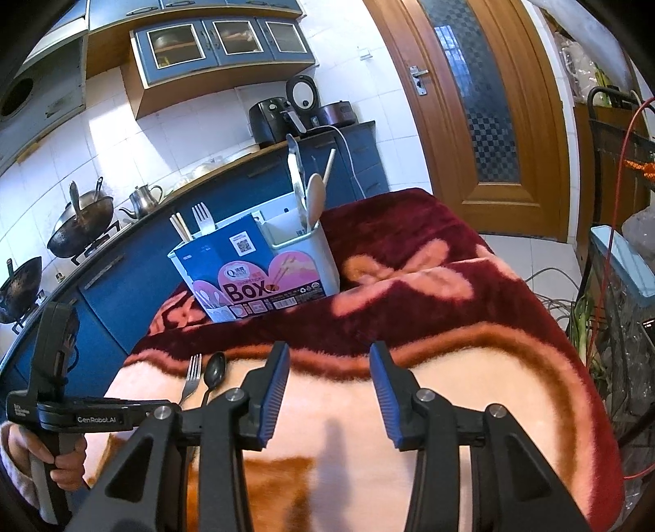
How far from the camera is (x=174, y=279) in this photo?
2.176ft

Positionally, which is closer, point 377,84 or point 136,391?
point 136,391

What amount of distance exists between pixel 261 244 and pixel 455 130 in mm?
1330

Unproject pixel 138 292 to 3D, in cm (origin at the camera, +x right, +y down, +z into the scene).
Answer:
(-55.2, 2.5, 57.7)

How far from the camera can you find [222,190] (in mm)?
742

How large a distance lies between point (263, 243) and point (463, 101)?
4.397 feet

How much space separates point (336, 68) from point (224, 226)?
1.578 metres

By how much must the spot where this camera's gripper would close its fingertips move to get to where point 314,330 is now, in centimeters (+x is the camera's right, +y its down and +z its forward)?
(-1.5, 0.8, 11.2)

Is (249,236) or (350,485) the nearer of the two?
(350,485)

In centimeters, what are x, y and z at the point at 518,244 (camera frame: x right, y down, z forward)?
(108.2, -22.7, 111.0)

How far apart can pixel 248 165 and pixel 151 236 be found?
0.417 metres

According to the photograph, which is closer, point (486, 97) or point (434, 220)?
point (434, 220)

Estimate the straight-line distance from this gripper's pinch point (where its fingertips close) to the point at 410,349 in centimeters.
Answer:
8.3

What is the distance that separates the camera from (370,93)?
3.812ft

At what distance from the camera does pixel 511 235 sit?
46.32 inches

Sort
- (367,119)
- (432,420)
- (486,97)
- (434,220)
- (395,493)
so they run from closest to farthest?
(432,420), (395,493), (434,220), (486,97), (367,119)

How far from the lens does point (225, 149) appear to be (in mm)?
1178

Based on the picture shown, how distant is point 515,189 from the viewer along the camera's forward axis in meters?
1.012

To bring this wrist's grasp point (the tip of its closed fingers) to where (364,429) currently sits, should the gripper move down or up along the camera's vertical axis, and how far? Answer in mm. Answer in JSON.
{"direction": "down", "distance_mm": 57}

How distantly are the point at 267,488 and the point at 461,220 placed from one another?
377 mm

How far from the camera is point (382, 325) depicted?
0.213 m

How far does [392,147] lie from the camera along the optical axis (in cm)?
133.5

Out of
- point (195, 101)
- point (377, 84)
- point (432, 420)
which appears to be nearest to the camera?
point (432, 420)

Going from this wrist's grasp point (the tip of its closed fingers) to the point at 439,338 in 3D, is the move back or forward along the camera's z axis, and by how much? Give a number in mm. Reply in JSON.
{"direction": "forward", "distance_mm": 49}

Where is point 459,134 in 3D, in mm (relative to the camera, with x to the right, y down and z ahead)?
(697, -799, 1028)

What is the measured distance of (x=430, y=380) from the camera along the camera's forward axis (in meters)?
0.153

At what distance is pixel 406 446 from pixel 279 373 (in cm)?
5.8
